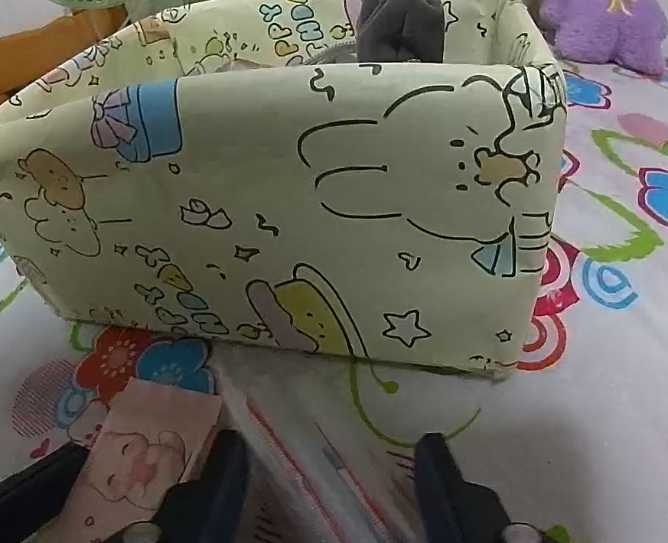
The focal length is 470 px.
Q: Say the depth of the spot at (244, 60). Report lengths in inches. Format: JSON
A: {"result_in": 9.2}
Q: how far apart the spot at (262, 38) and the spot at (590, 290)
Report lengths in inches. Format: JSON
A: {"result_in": 7.8}
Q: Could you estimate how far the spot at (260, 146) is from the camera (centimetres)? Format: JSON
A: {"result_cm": 10.2}
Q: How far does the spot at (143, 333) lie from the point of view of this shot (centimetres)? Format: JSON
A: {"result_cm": 17.9}
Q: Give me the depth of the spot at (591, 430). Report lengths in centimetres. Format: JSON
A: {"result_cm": 12.3}
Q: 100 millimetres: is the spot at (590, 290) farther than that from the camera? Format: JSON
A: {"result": true}
